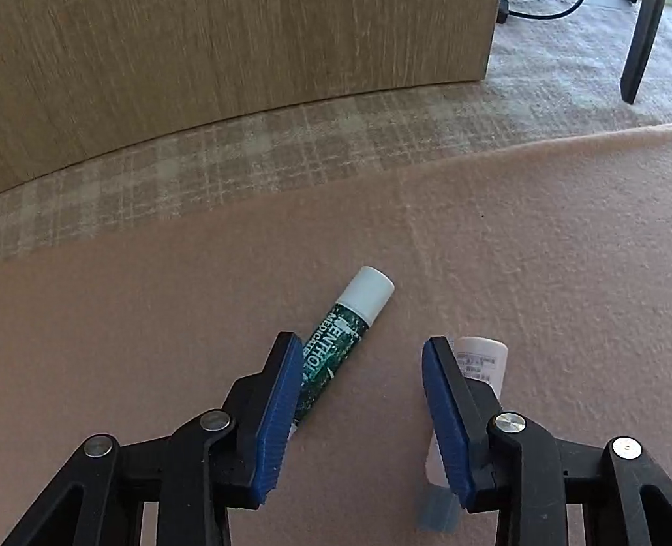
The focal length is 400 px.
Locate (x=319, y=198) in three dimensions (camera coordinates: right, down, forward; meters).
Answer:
(-0.007, -0.032, 0.174)

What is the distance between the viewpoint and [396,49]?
0.18 metres

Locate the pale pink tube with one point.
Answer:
(475, 368)

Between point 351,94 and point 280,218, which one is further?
point 351,94

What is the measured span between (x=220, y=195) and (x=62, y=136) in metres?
0.10

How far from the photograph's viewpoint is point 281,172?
18.4 cm

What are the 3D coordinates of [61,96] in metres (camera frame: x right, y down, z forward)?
(-0.138, -0.082, 0.150)

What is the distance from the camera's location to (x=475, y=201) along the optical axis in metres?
0.17

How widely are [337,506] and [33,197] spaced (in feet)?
0.73

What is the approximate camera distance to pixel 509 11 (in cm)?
22.6

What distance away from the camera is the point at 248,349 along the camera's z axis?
0.508 ft

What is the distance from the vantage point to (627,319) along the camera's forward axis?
152mm

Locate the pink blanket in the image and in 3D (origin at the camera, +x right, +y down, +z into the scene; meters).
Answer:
(556, 251), at (0.101, -0.008, 0.165)

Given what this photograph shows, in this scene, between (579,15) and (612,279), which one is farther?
(579,15)

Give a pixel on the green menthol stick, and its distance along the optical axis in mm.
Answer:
(344,346), 141 mm

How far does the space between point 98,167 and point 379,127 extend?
15.5cm

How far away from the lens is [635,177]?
0.585ft

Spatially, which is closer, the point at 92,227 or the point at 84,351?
the point at 84,351

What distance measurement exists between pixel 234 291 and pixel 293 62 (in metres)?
0.11

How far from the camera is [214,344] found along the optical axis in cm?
15.6
